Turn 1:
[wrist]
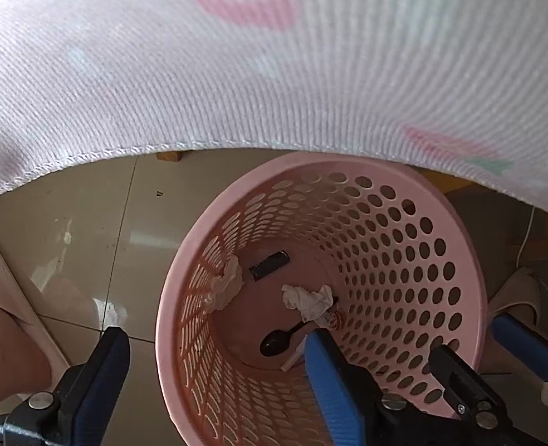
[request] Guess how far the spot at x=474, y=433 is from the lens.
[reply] 6.8 centimetres
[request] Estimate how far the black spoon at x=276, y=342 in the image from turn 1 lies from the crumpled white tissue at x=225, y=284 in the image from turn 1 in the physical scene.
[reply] 9.8 centimetres
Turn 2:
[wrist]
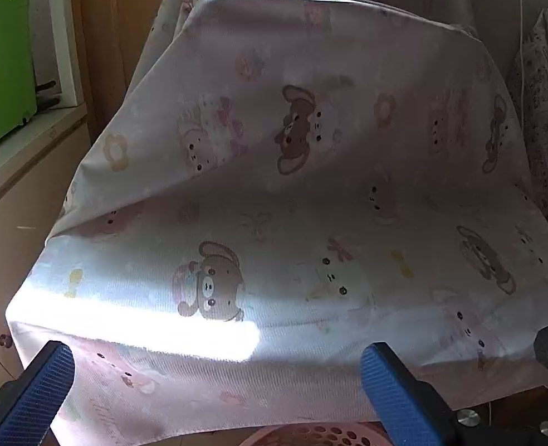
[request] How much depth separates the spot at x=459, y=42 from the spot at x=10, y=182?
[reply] 8.1 centimetres
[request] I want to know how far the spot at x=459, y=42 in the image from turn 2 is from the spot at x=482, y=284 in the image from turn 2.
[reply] 23.9 centimetres
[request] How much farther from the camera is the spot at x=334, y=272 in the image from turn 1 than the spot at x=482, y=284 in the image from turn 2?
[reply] 15.2 centimetres
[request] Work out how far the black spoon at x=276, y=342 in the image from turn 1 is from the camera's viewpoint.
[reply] 39.7 centimetres
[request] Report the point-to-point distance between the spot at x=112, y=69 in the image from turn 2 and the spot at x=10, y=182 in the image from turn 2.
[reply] 41.2 centimetres
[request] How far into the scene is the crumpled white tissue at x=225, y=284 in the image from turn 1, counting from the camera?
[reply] 37.3 centimetres
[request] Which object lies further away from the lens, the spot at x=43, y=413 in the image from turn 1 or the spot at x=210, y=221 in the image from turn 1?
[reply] The spot at x=210, y=221 in the image from turn 1
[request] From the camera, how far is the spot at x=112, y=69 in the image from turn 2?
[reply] 65.6 centimetres
